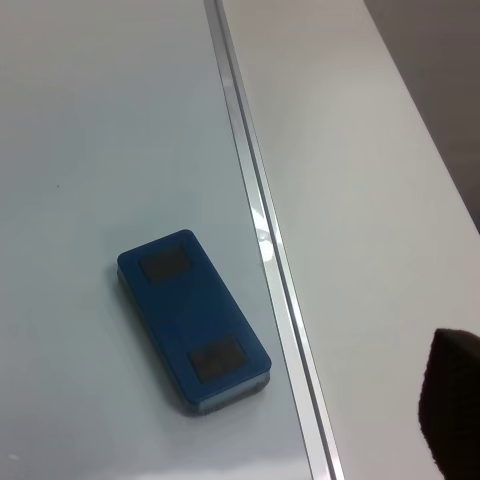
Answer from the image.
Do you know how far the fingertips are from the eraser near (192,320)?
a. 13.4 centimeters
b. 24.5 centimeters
b.
